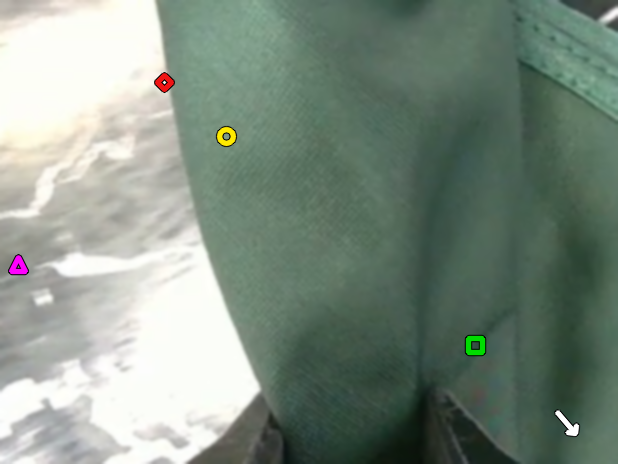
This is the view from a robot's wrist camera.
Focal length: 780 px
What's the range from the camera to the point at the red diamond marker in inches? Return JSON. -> {"value_in": 5.9}
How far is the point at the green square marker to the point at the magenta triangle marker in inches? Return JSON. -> {"value_in": 3.6}
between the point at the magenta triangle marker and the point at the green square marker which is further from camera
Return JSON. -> {"value": "point at the magenta triangle marker"}
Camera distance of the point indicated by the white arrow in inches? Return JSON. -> {"value_in": 6.0}
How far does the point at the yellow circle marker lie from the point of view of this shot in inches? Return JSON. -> {"value_in": 4.6}
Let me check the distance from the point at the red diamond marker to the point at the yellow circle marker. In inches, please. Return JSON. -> {"value_in": 1.5}
